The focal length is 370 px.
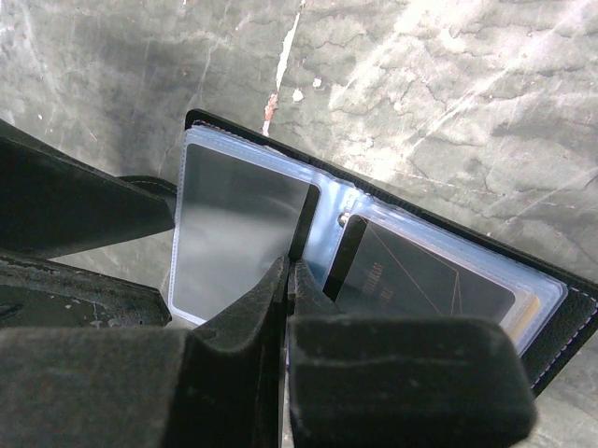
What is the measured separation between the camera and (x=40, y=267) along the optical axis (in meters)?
0.090

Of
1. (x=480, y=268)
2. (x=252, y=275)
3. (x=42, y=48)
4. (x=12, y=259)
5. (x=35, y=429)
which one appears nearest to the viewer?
(x=35, y=429)

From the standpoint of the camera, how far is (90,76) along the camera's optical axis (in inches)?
7.04

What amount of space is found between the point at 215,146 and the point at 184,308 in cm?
8.5

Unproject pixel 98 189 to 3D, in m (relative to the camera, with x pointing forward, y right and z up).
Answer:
(0.142, -0.081, 0.013)

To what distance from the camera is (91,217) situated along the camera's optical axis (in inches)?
5.78

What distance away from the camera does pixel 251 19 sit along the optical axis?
127mm

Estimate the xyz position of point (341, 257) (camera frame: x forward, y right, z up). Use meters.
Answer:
(0.130, 0.013, -0.013)

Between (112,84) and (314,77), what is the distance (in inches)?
4.26

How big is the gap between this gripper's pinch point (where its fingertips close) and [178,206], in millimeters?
57

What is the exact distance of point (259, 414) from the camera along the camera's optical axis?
63mm

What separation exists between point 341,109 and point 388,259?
0.172 ft

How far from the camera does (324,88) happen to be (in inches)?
4.85

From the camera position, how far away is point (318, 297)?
10.0cm

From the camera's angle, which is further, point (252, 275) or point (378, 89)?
point (252, 275)

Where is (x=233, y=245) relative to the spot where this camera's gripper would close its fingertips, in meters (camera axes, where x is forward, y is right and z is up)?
(0.005, -0.027, 0.007)

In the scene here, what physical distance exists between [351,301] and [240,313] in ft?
0.184

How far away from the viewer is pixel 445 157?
0.112 meters

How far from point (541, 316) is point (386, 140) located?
71 millimetres

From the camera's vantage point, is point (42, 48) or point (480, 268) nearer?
point (480, 268)

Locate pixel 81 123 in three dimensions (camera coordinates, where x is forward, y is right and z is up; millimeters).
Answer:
(196, -121, 53)

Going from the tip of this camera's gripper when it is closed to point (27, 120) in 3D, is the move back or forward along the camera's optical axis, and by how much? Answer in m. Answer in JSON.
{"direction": "forward", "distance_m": 0.072}

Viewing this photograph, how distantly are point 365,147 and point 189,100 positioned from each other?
0.080m

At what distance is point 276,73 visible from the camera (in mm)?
130

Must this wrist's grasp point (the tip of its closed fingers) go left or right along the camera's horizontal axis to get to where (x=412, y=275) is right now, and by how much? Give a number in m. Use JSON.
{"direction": "right", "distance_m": 0.038}

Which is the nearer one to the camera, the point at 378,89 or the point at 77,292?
the point at 77,292

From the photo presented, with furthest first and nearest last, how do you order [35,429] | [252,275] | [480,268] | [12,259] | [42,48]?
[42,48], [252,275], [480,268], [12,259], [35,429]
